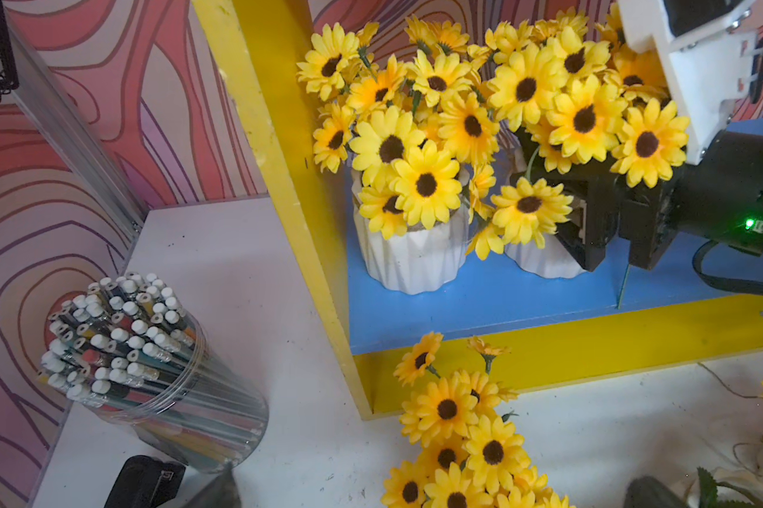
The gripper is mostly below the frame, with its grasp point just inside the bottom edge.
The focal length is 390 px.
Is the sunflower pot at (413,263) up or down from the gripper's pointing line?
down

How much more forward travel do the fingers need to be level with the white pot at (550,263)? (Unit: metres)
0.216

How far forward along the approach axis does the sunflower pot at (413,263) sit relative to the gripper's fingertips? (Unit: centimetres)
19.6

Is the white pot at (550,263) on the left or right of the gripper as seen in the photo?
right

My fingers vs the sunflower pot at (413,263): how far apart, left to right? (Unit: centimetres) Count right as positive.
-1.1

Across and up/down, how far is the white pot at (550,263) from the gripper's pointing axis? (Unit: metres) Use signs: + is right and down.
(0.095, 0.042)

